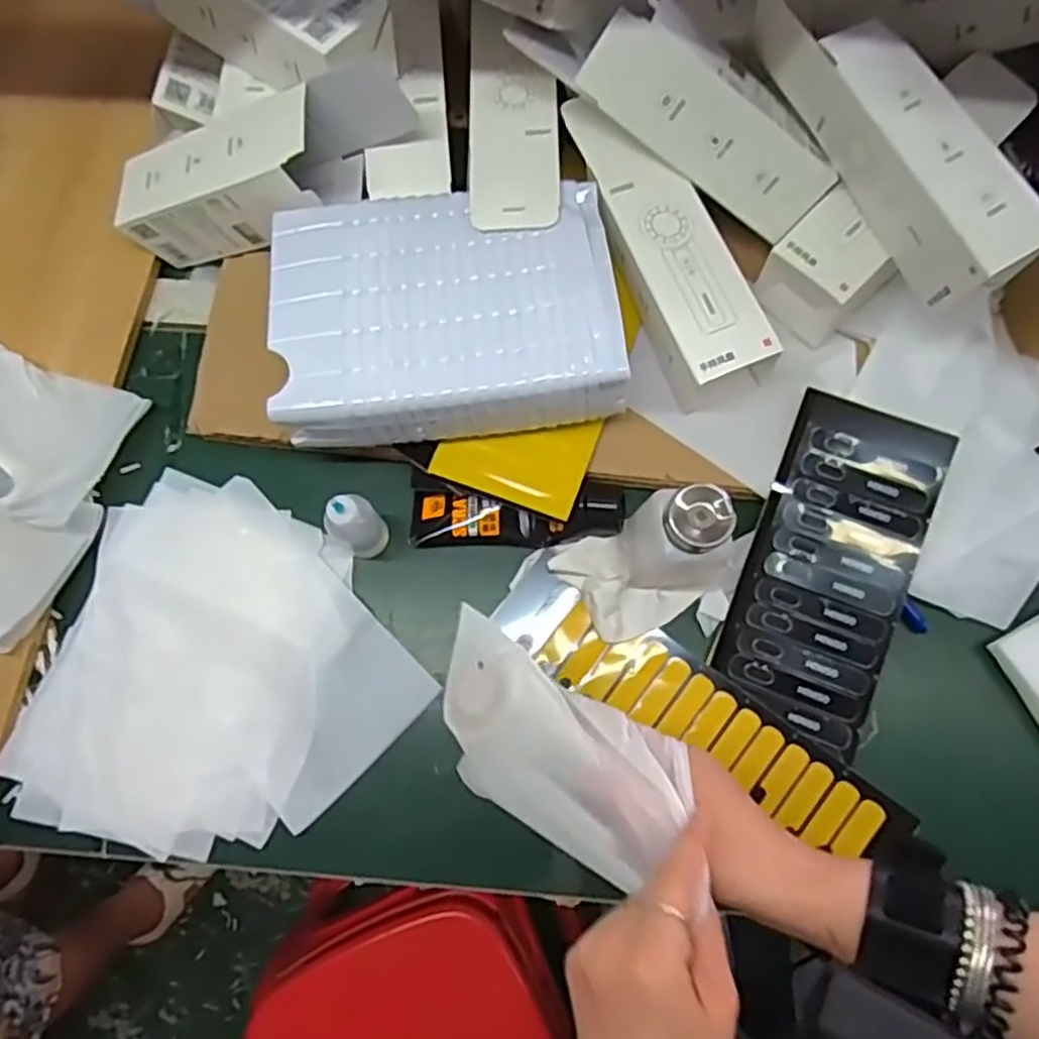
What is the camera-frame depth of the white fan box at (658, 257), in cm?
56.1
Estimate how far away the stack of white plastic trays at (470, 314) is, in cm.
53.4
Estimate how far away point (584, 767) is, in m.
0.409
